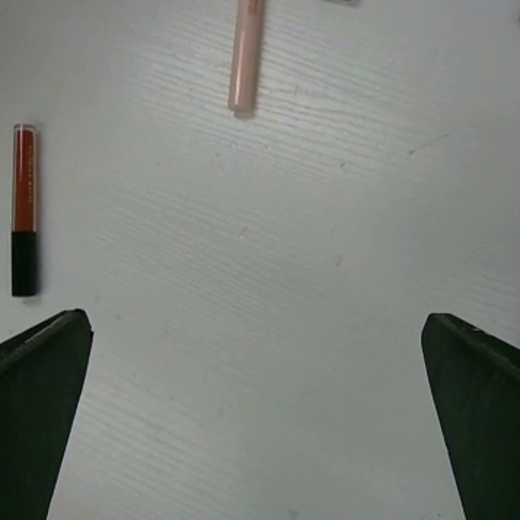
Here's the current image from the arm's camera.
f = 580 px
[request] In the picture, do the jaws of the gripper sit to the left or to the right of the red tube at (x=22, y=207)?
[reply] Right.
[request] Tell me the move, in the camera's own directions (left/right, up/down, forward/back), that brings the red tube at (x=22, y=207) to where the pink pencil at (x=251, y=6) is. In cm, please.
[reply] 13.4 centimeters right, 11.0 centimeters up, 1.9 centimeters back.
